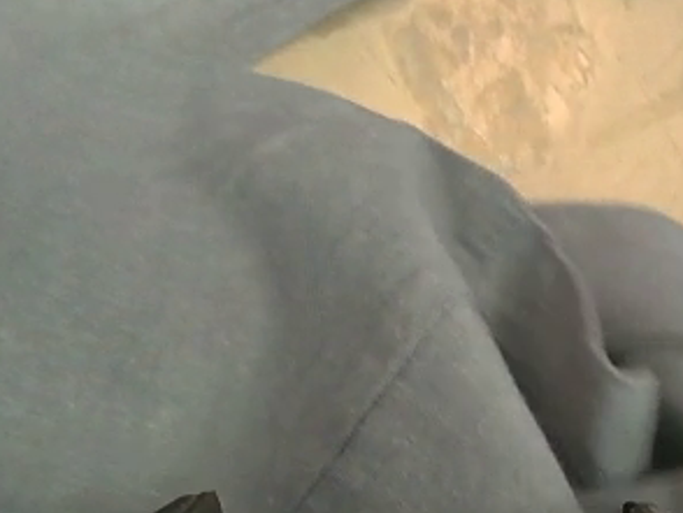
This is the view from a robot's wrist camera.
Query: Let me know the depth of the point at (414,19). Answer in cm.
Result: 35.3 centimeters.
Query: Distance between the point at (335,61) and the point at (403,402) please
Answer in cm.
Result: 17.7 centimeters.
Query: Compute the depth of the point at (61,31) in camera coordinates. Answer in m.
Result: 0.247 meters.
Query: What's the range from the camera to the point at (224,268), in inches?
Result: 7.9 inches.
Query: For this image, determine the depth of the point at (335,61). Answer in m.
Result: 0.319 meters.
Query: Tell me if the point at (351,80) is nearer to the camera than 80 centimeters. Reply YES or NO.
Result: YES.
